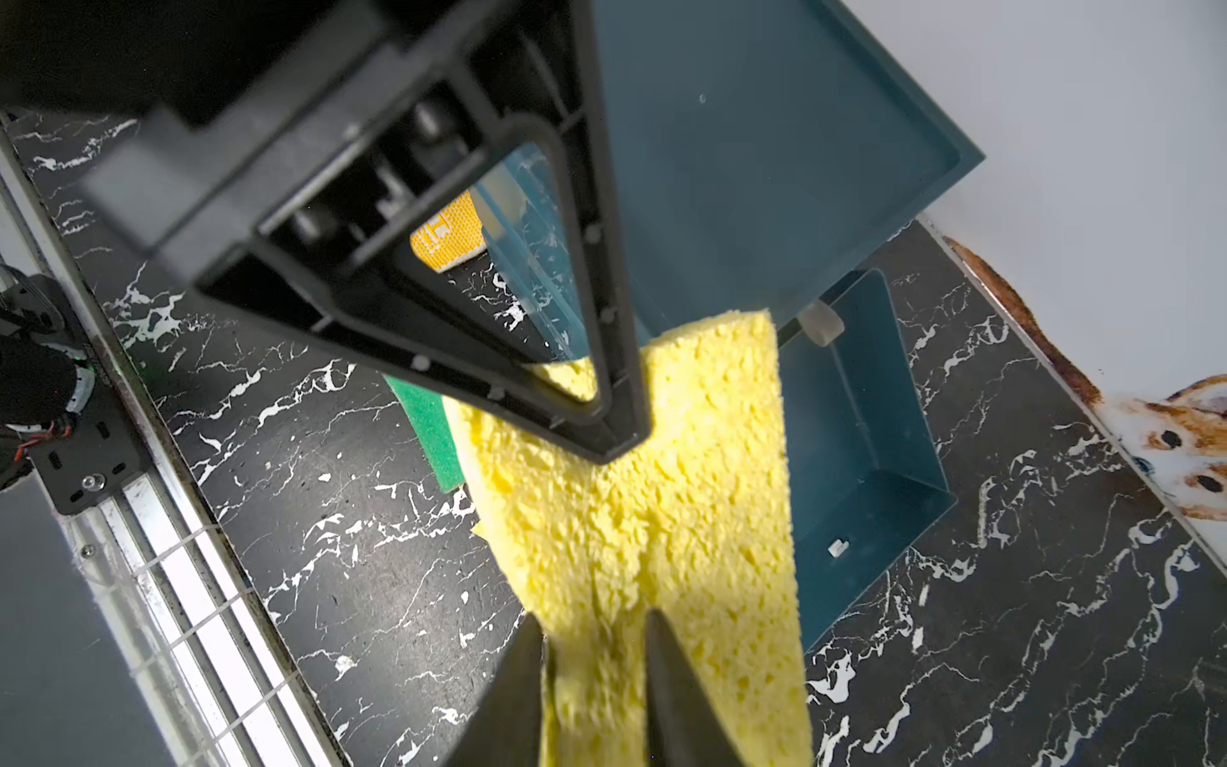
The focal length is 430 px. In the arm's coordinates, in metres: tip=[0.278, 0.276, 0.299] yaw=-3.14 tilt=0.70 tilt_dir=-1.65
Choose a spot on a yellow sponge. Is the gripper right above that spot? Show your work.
Yellow sponge: pixel (664, 519)
Where the gripper would land: (598, 634)
Error right in the image: about 0.015 m
Error up in the image: about 0.023 m
Image right, in the arm's axes = (cos(yaw), sin(yaw)) = (cos(-3.14), sin(-3.14)) = (-1.000, -0.002)
Image up, in the arm's axes = (-sin(yaw), cos(yaw)) = (0.002, -1.000)
Move = error right * image right + error up * image up = 0.015 * (-1.000, -0.002) + 0.023 * (0.002, -1.000) = (-0.015, -0.023) m
New position = tip + move = (0.278, 0.276) + (-0.015, -0.023) = (0.263, 0.253) m
Length of the move = sqrt((-0.015)^2 + (-0.023)^2) = 0.027 m
Lined up (within 0.02 m)? 0.027 >= 0.02, so no
